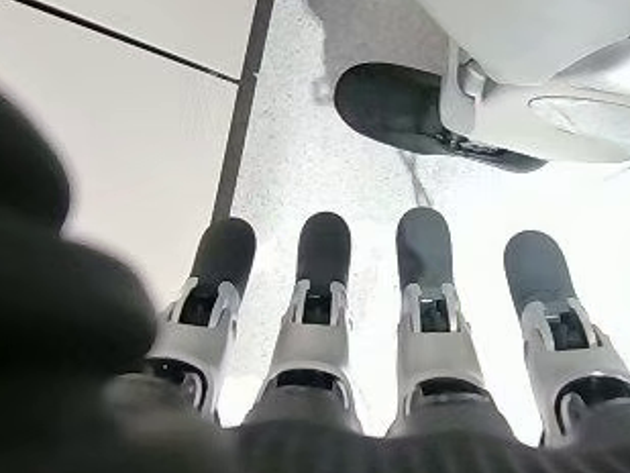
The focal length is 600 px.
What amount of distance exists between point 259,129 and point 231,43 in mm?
112

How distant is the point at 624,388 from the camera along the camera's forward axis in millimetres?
87

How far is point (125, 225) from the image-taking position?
1.148 feet

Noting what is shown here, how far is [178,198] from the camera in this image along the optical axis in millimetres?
404

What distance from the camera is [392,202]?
0.51 meters

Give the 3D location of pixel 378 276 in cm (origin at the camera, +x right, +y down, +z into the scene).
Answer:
(5.4, 3.4, 52.0)

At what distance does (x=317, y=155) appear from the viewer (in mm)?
523

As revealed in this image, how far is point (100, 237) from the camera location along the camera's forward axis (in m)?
0.33

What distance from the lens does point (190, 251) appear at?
44.5 centimetres

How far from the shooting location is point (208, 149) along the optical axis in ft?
1.41

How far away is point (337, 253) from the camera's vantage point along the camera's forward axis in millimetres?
142

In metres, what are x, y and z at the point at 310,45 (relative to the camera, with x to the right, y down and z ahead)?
(-0.003, -0.161, 0.515)

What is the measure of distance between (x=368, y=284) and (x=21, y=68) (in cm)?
34.1

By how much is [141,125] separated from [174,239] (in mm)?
100

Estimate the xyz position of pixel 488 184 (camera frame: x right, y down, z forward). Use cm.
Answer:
(14.1, -4.2, 49.4)

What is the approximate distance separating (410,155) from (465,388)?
42.5 cm

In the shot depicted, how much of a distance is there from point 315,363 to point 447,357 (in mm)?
22
